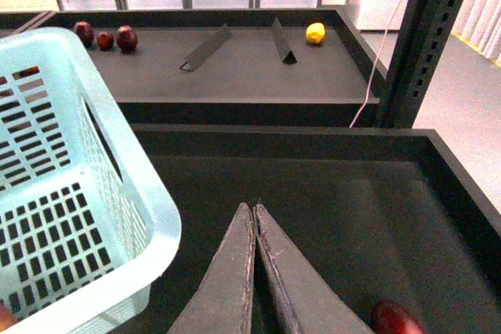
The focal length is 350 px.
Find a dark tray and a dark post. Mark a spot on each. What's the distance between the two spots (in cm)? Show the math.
Dark tray: at (336, 214), depth ≈ 63.4 cm
Dark post: at (418, 30), depth ≈ 63.9 cm
Gap across the image ≈ 37.4 cm
Depth gap = 63.9 - 63.4 = 0.5 cm
Distance = sqrt(gap across the image^2 + depth gap^2) = sqrt(37.4^2 + 0.5^2) = 37.4 cm
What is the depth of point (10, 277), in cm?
37.5
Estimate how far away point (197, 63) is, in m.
1.133
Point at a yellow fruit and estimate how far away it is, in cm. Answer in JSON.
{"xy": [316, 32], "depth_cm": 124.9}
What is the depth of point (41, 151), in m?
0.429
